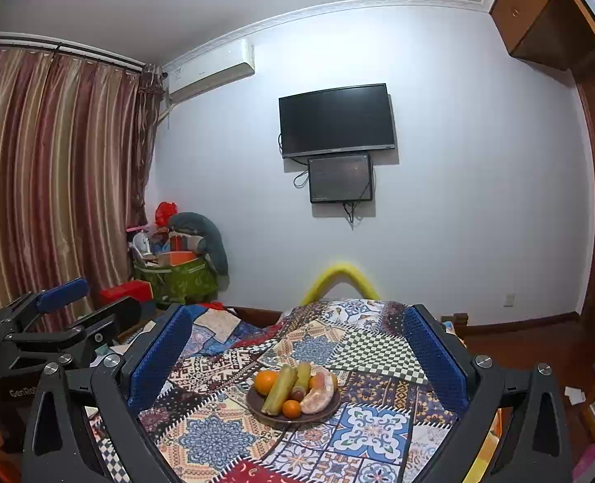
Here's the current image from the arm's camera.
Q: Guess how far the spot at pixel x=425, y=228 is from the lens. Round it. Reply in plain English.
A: The spot at pixel x=425, y=228 is at a depth of 144 cm.
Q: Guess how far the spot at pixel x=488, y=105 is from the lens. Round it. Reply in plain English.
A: The spot at pixel x=488, y=105 is at a depth of 113 cm.
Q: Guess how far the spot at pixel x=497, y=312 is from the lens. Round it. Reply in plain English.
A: The spot at pixel x=497, y=312 is at a depth of 134 cm.
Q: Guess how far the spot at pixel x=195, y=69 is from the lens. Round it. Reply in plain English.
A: The spot at pixel x=195, y=69 is at a depth of 164 cm.
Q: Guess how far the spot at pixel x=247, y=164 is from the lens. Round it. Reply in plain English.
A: The spot at pixel x=247, y=164 is at a depth of 176 cm.
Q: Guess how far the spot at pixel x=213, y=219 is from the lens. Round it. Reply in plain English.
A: The spot at pixel x=213, y=219 is at a depth of 191 cm.
